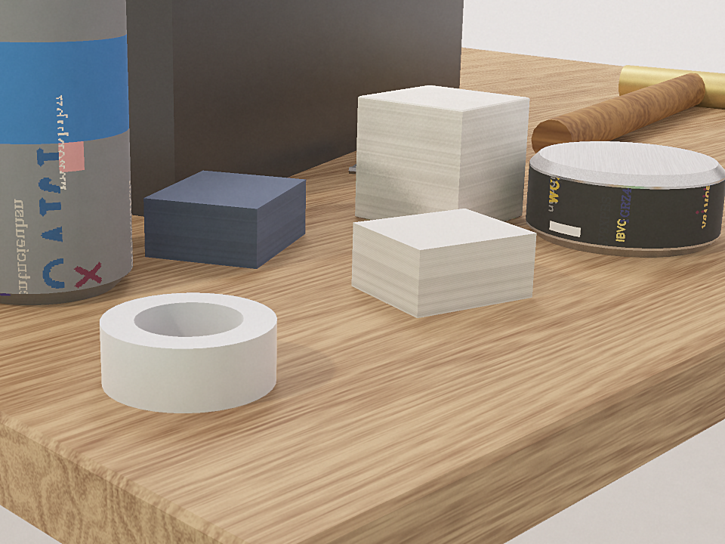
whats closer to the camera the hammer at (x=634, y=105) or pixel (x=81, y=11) pixel (x=81, y=11)
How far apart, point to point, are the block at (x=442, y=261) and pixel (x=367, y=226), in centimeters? about 3.7 cm
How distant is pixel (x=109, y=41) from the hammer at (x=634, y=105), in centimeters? about 45.5 cm
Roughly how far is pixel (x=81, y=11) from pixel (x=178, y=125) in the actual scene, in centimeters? about 14.0 cm
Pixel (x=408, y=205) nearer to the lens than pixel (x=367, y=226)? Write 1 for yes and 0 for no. 0
